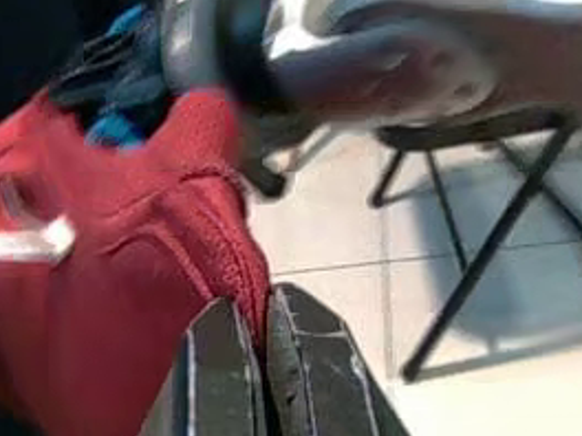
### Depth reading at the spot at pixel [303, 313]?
0.095 meters

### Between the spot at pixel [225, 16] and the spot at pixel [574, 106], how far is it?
0.106 meters

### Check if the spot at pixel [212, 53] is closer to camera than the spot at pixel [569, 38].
no

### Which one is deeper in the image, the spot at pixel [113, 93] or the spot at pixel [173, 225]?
the spot at pixel [113, 93]

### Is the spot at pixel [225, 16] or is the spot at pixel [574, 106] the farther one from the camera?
the spot at pixel [225, 16]

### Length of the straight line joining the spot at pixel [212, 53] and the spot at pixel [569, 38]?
0.109 meters

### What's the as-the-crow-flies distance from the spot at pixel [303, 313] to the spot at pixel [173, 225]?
0.036 meters

